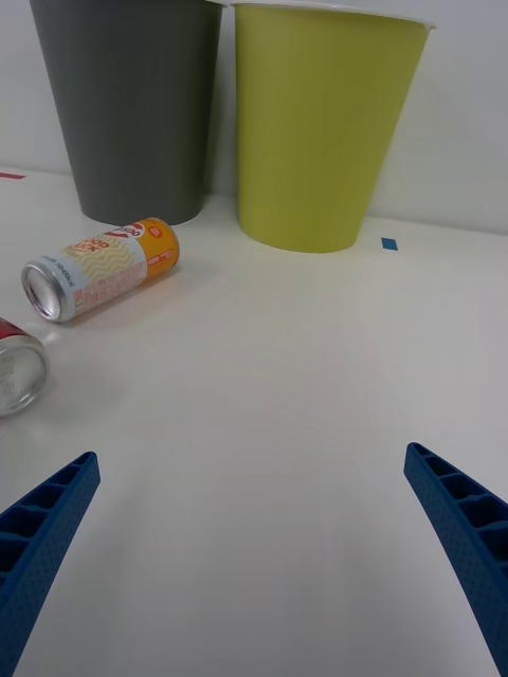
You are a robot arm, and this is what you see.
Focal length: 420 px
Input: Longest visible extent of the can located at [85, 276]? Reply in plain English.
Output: 5.5 inches, roughly.
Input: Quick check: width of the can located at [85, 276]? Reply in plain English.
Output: Around 2.0 inches, I'd say.
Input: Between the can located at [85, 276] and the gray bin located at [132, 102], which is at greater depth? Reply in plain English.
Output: It would be the gray bin.
